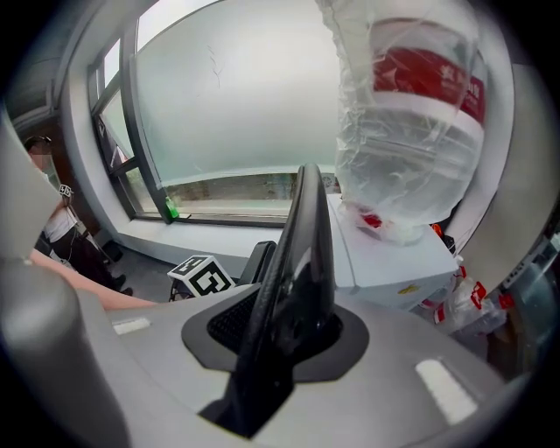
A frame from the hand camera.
Given the spot at (264, 105) and the spot at (360, 210), the farther one from the lens is the spot at (264, 105).
Between the spot at (395, 232) and the spot at (249, 228), the one lying at greater depth is the spot at (249, 228).
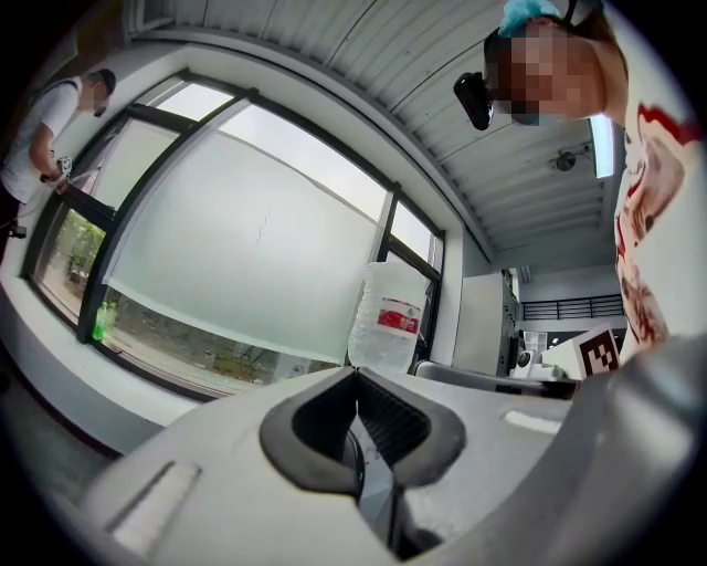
Given the spot at (230, 318) and the spot at (284, 251), the farther one from the lens is the spot at (284, 251).
Between the spot at (329, 224) and the spot at (461, 327), the one lying at greater depth is the spot at (461, 327).
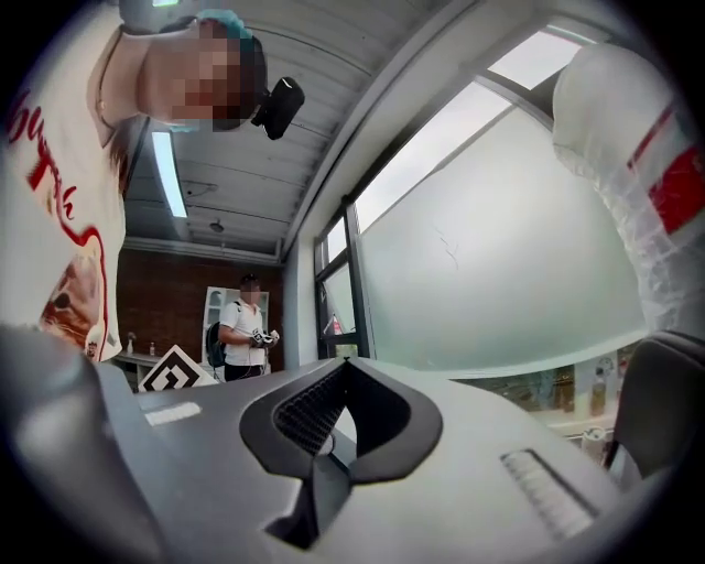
Given the spot at (246, 246) and the spot at (387, 180), the farther one from the lens is the spot at (246, 246).
Between the spot at (321, 136) and the spot at (280, 212), the one lying at greater depth is the spot at (280, 212).
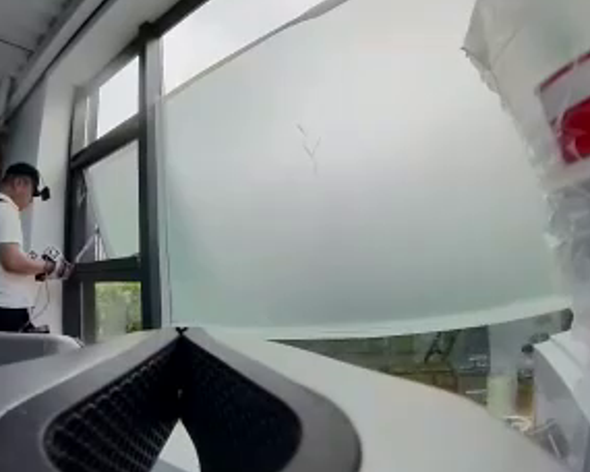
Given the spot at (410, 59) and the spot at (83, 212), the farther one from the lens is the spot at (83, 212).
Between the spot at (123, 216) and the spot at (307, 305), the one lying at greater depth is the spot at (123, 216).
